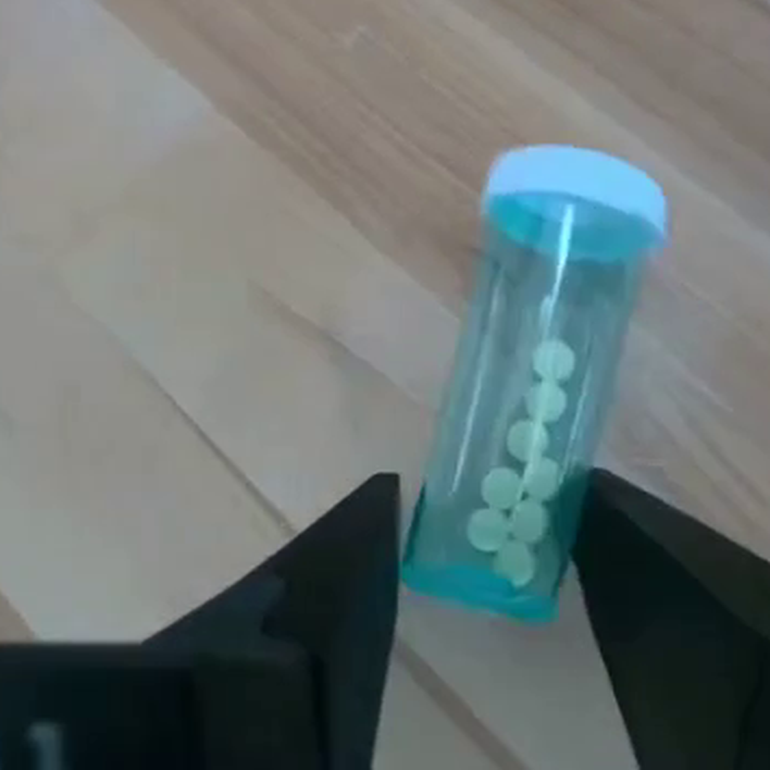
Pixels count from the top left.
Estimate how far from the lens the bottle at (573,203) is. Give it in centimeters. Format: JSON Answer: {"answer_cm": 10.4}
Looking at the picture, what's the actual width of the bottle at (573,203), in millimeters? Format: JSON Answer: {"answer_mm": 24}
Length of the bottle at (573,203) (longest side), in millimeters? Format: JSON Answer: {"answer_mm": 69}
